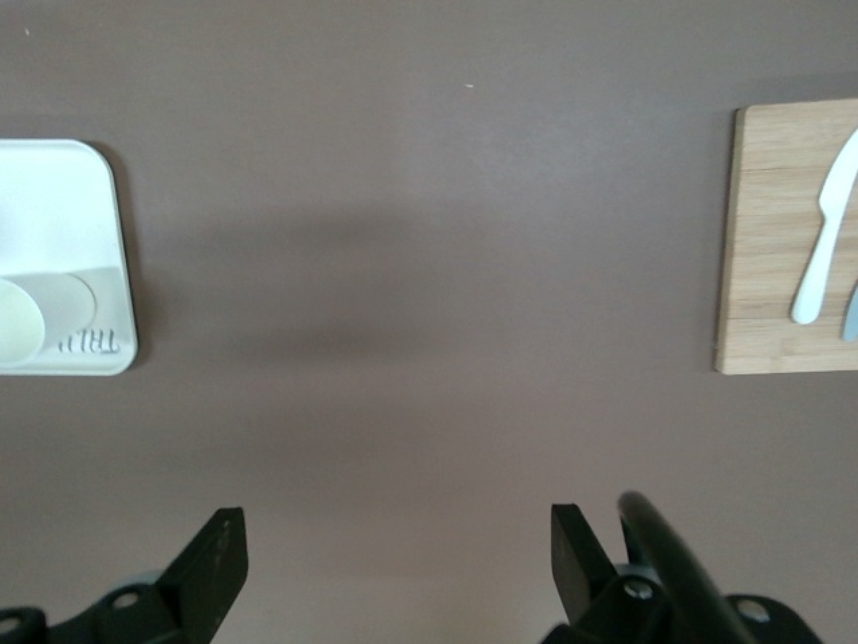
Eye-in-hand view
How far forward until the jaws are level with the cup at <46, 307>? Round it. 28cm
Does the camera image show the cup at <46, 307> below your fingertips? no
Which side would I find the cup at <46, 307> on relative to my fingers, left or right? left
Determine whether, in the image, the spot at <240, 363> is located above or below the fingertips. above
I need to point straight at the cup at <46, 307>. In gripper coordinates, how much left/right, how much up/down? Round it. 31cm left and 4cm up
